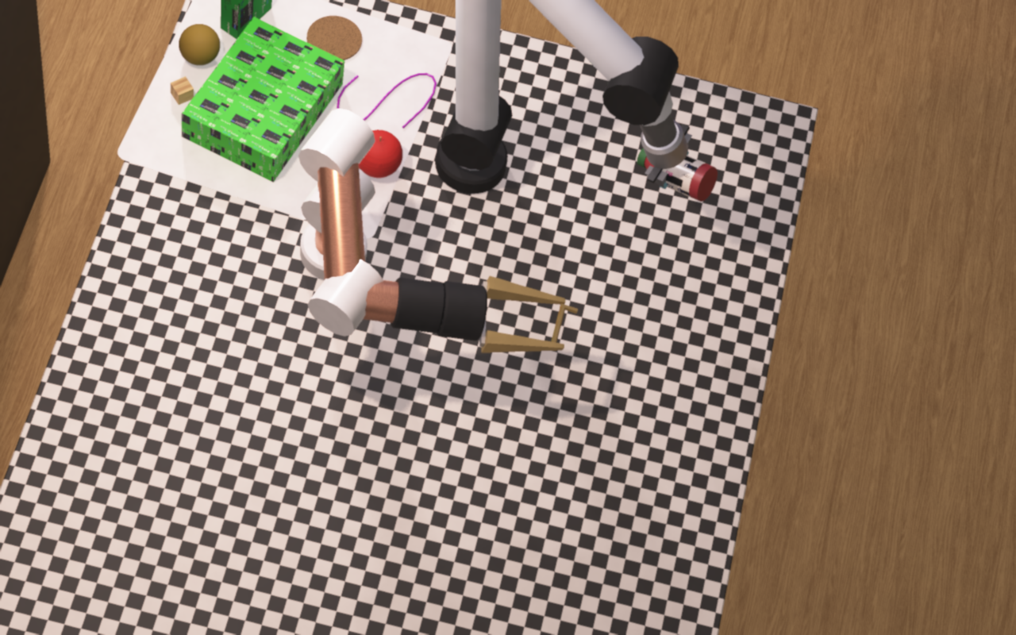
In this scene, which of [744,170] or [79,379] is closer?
[79,379]

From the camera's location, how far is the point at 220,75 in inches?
148.40

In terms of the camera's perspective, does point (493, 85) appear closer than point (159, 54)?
Yes

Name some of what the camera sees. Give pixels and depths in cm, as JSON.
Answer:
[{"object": "hex key", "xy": [559, 319], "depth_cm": 349.7}, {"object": "box", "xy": [263, 99], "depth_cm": 375.5}]

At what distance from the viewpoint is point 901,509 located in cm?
444.6

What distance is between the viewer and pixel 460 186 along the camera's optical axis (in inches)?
148.40

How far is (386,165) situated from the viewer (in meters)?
3.73

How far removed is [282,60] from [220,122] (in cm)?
15.6

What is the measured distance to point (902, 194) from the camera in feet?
15.80

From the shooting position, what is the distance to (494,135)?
3.69 m

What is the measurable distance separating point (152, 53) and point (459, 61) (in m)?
1.39

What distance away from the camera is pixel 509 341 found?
3.45 meters

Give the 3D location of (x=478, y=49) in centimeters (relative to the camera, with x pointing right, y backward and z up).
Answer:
(-4.4, -351.3, 39.3)

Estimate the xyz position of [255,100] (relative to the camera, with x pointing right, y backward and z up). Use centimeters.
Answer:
(-39.7, -375.2, 34.1)

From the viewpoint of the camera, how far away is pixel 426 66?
390.5 centimetres

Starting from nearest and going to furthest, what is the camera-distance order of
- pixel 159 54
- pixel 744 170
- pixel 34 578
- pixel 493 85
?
pixel 34 578 → pixel 493 85 → pixel 744 170 → pixel 159 54

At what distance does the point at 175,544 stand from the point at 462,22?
0.86 metres

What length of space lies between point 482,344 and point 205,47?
73.5 centimetres
